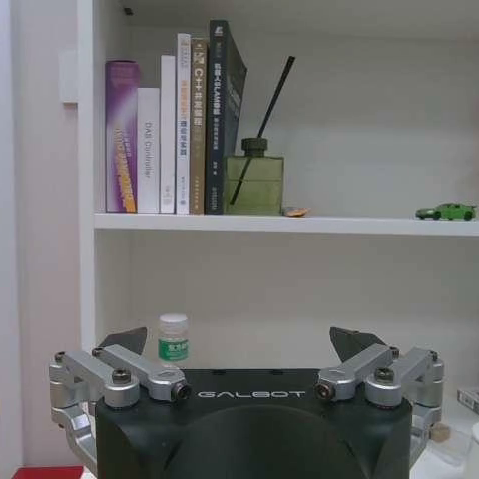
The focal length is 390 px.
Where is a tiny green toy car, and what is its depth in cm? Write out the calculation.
Position in the image: (446, 211)
Edges: (416, 210), (476, 212)
Size in pixels = √((476 - 416)² + (212 - 210)²) = 60 px
Actual size ≈ 8.1 cm
Depth = focal length · actual size / size in pixels = 390 · 8.1 / 60 = 52.6 cm
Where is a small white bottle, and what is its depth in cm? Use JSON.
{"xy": [172, 337], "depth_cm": 52.9}
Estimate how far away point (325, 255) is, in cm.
74.3
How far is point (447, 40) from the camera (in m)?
0.707
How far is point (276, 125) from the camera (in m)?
0.717
